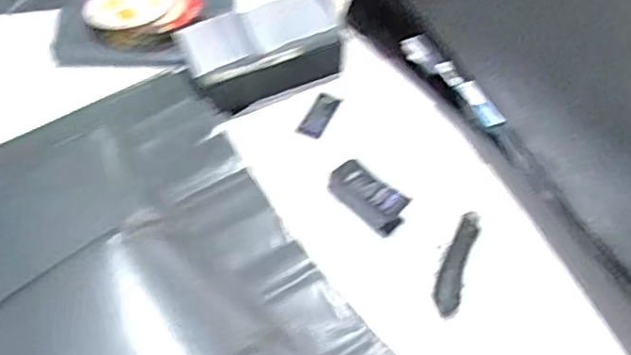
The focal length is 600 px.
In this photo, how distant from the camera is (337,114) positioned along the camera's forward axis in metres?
0.830

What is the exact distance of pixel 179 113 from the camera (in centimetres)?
77.3

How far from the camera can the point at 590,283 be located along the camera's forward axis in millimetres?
672

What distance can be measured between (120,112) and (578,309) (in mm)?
594

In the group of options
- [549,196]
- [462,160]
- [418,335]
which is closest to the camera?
[418,335]

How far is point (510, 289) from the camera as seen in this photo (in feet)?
2.251

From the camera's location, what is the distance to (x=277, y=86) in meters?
0.824

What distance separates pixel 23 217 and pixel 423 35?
565mm

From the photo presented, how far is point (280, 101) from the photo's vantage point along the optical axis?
2.755ft

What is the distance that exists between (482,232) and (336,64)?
316 mm

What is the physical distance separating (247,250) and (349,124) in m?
0.256

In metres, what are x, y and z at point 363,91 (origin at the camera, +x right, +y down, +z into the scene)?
(0.069, -0.123, 0.855)

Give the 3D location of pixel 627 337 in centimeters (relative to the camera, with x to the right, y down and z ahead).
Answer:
(33.4, 17.1, 63.8)

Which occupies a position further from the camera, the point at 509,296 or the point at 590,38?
the point at 590,38

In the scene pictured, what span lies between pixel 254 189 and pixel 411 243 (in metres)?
0.200

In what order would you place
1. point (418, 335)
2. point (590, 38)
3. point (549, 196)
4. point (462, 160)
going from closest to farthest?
point (418, 335), point (549, 196), point (462, 160), point (590, 38)

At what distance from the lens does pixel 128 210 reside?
0.608 m

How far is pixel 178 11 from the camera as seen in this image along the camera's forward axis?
2.972 feet

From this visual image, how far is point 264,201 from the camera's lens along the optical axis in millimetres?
710

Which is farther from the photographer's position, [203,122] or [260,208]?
[203,122]

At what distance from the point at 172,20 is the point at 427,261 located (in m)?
0.519

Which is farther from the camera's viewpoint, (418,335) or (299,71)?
(299,71)

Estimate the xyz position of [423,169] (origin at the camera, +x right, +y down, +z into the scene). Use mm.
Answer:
(141, -10, 776)
